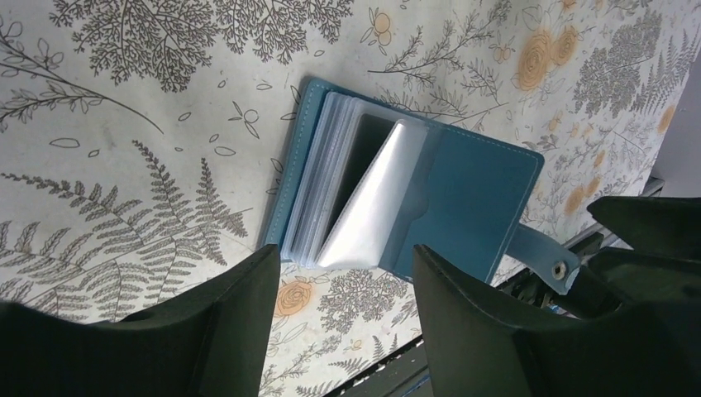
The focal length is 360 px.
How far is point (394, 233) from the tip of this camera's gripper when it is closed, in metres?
0.090

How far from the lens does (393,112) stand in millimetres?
193

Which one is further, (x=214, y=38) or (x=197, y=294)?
(x=214, y=38)

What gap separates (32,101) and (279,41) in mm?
96

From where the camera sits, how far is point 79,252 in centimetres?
15.1

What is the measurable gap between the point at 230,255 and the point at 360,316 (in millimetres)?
127

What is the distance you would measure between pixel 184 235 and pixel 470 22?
0.210m

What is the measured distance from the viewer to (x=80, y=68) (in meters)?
0.128

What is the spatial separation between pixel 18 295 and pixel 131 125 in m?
0.084

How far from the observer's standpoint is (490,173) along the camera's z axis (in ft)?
0.684

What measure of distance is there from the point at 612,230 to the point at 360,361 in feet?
0.690

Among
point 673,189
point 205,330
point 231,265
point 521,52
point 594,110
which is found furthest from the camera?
point 673,189

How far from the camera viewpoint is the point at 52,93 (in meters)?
0.126

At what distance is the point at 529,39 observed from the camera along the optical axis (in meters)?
0.261

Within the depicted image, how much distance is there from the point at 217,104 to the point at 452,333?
13.4 centimetres

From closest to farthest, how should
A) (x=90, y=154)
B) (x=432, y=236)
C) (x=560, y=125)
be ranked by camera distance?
1. (x=90, y=154)
2. (x=432, y=236)
3. (x=560, y=125)

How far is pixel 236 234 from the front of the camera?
0.620 ft

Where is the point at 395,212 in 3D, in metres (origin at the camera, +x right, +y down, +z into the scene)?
(0.028, 0.007, 0.228)

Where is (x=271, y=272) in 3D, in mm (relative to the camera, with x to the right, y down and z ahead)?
(-30, 26, 133)

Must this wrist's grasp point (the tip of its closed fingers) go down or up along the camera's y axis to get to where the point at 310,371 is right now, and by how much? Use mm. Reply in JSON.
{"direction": "down", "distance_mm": 110}

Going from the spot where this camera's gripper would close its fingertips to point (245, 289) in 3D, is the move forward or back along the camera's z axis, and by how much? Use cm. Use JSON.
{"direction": "back", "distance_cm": 5.0}

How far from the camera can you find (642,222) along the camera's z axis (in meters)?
0.191

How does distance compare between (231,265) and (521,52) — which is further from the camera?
(521,52)

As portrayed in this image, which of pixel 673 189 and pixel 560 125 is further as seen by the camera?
pixel 673 189

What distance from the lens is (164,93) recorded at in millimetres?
145

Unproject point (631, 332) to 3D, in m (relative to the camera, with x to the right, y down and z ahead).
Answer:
(0.030, 0.014, 0.038)

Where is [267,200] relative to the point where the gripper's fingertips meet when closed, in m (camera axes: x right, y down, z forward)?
(-0.044, -0.020, 0.043)
